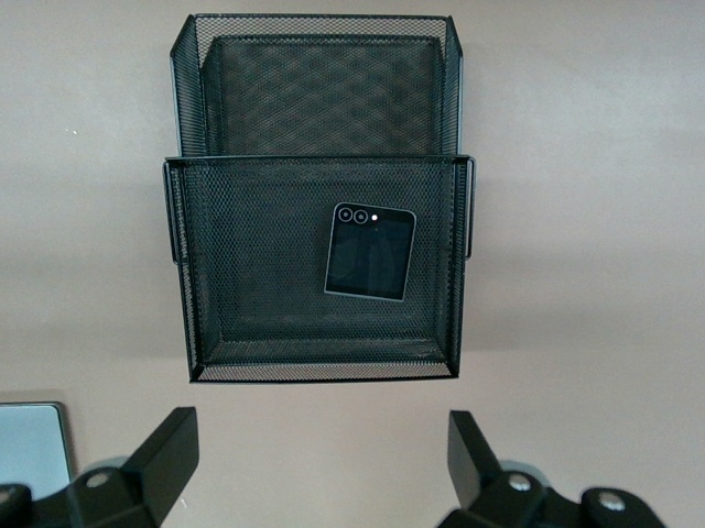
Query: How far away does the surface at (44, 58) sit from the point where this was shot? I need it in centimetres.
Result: 46.3
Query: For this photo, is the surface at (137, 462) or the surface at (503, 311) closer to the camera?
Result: surface at (137, 462)
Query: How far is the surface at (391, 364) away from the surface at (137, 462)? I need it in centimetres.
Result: 31.0
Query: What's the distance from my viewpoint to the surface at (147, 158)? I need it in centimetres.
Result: 48.8
